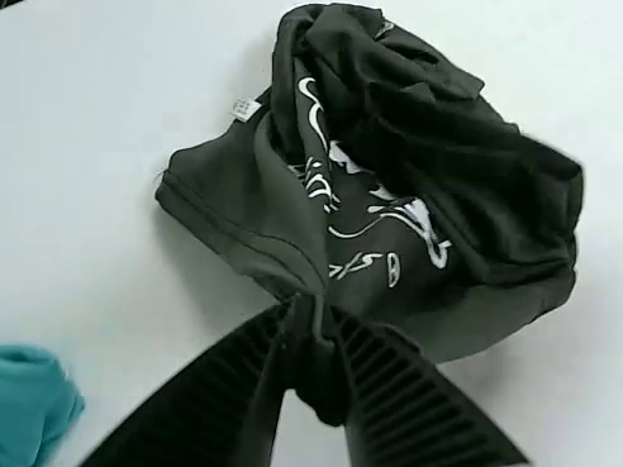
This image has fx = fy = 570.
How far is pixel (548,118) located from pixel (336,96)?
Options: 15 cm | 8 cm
15 cm
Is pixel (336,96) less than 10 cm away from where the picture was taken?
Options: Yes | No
No
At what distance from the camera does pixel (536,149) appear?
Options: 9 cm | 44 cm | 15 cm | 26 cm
26 cm
